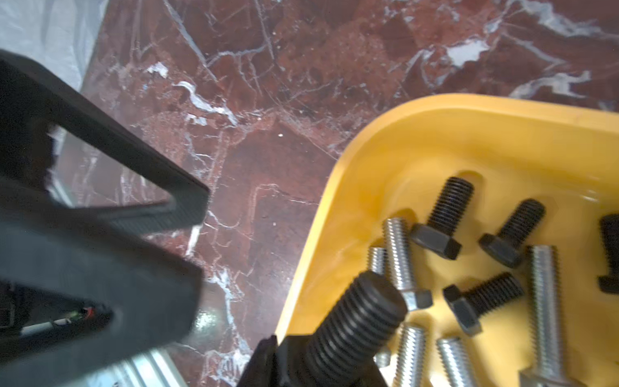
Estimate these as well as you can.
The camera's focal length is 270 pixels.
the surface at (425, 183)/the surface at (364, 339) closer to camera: the surface at (364, 339)
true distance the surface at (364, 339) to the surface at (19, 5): 66.3 cm
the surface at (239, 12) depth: 28.0 cm
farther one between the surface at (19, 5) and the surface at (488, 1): the surface at (19, 5)
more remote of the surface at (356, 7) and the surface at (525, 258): the surface at (356, 7)
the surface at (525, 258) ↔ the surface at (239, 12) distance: 30.6 cm
